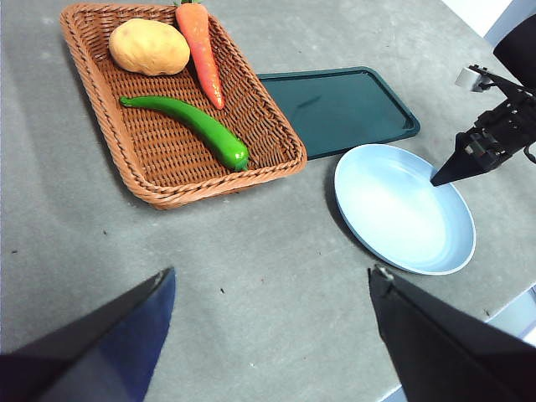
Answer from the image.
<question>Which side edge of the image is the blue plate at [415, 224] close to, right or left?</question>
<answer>right</answer>
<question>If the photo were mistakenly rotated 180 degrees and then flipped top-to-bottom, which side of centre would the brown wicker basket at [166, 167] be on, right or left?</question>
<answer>right</answer>
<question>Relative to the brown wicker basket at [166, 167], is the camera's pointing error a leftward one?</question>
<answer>no</answer>
